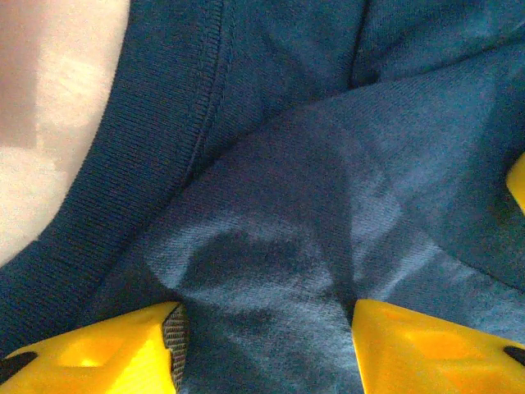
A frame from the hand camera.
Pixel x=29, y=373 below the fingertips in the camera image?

Yes.

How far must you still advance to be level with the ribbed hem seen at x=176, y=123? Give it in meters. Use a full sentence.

To be level with the ribbed hem seen at x=176, y=123, the gripper must still advance 0.014 meters.

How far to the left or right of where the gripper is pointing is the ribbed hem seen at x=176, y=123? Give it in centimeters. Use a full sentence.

Laterally, the ribbed hem seen at x=176, y=123 lies away from the gripper tips by 2.4 centimeters left.

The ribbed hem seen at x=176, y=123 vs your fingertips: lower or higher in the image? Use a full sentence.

In the image, the ribbed hem seen at x=176, y=123 appears higher than the fingertips.

